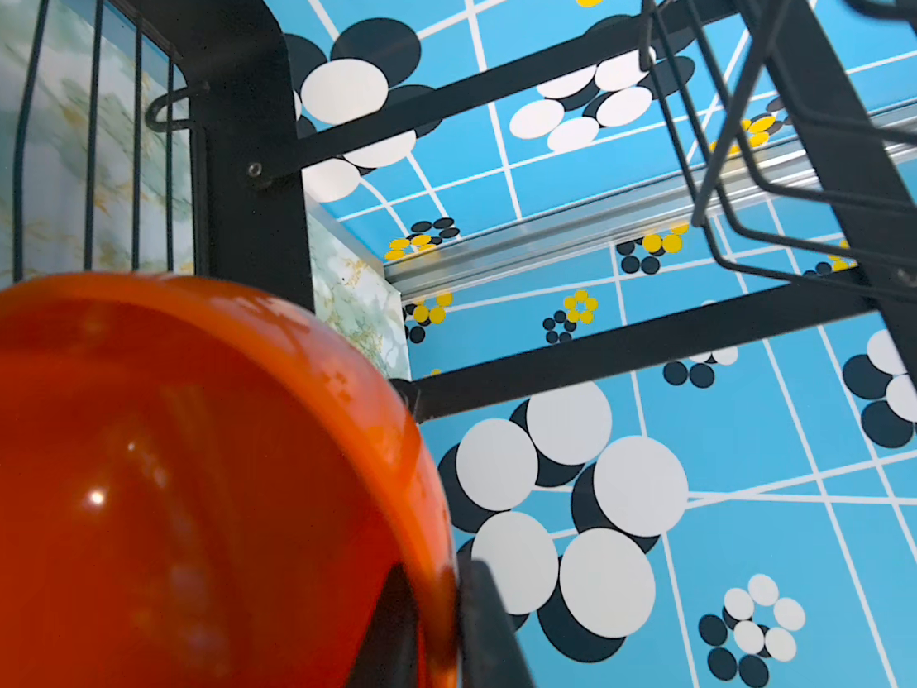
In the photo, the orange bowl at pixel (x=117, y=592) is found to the left of the gripper.
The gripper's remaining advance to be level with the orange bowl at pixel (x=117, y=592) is 1.5 cm.
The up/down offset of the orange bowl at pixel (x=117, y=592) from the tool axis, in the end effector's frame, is 2.2 cm down.
